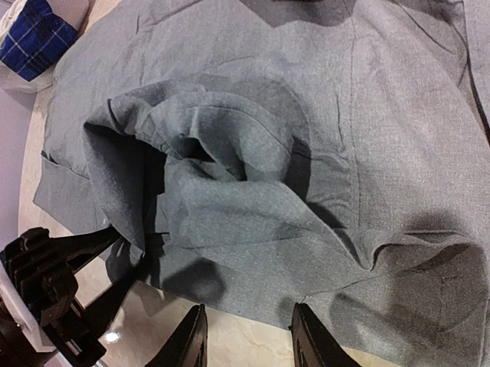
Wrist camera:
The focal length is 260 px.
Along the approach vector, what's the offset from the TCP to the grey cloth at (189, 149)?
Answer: About 8.0 centimetres
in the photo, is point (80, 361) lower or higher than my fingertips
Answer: Lower
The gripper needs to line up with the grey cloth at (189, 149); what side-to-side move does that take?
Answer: 3.4 centimetres to the left
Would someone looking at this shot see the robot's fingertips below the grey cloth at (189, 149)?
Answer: Yes
